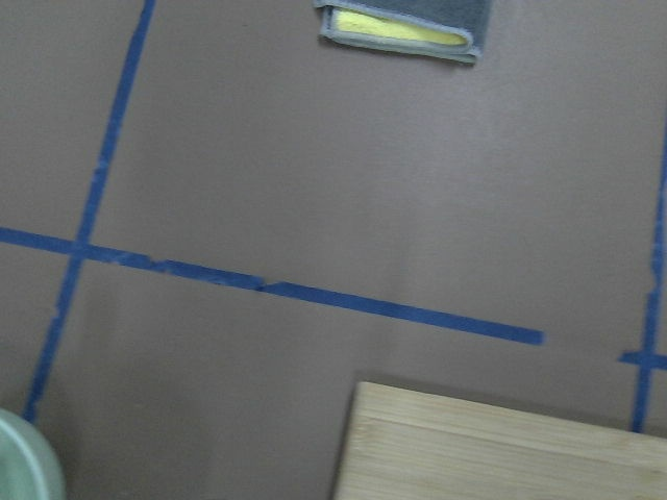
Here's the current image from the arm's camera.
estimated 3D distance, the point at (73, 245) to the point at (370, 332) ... 8.3 inches
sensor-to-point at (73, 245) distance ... 13.0 inches
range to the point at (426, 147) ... 13.6 inches
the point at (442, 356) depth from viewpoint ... 12.8 inches
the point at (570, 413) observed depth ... 12.7 inches
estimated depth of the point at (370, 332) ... 12.8 inches
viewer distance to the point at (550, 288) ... 13.1 inches
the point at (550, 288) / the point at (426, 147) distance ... 5.2 inches
